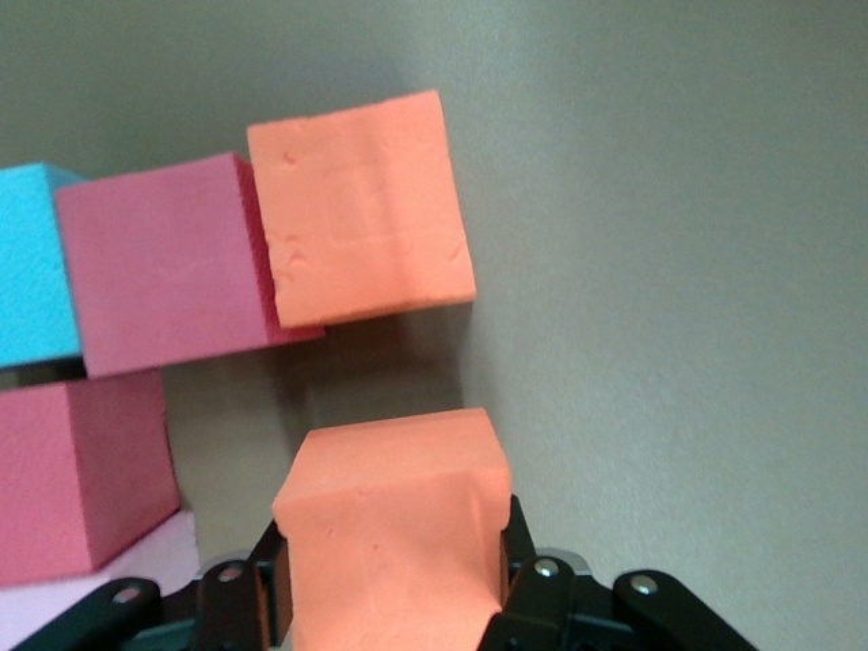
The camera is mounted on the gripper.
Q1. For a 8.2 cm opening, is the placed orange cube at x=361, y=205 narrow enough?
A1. Yes.

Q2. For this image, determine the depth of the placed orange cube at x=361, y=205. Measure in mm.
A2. 152 mm.

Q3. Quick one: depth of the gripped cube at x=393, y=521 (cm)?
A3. 13.0 cm.

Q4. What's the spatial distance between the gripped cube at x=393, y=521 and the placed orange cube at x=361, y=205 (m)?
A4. 0.087 m.

